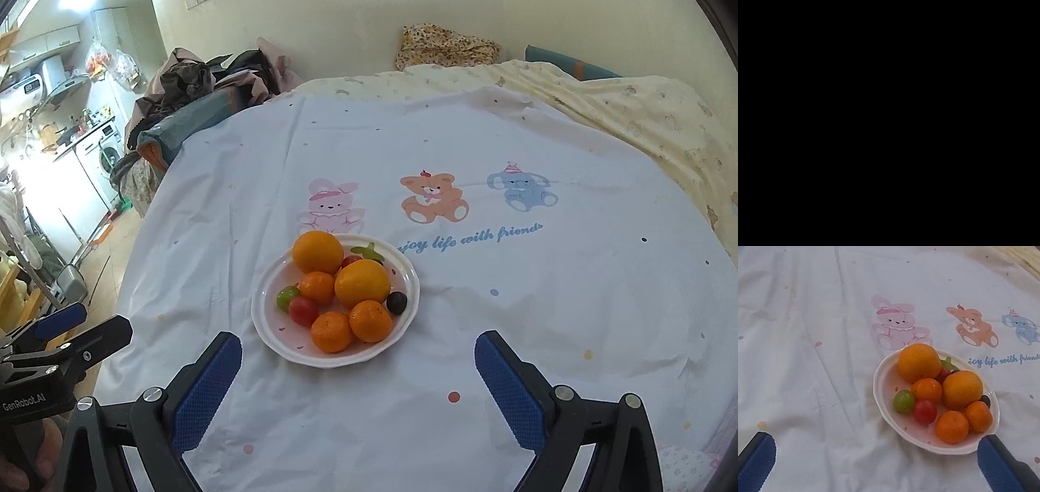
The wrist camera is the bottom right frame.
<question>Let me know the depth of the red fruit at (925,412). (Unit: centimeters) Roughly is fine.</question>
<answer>Roughly 31 centimeters.</answer>
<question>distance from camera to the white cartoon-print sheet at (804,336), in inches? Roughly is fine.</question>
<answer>Estimated at 15 inches.</answer>
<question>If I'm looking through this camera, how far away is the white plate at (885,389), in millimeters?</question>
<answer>Estimated at 341 millimeters.</answer>
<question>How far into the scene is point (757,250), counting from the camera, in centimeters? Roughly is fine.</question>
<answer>Maybe 41 centimeters.</answer>
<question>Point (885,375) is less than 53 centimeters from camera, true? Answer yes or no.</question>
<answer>yes</answer>
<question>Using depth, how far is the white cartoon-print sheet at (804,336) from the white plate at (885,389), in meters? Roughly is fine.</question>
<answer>Best guess: 0.16 meters.</answer>
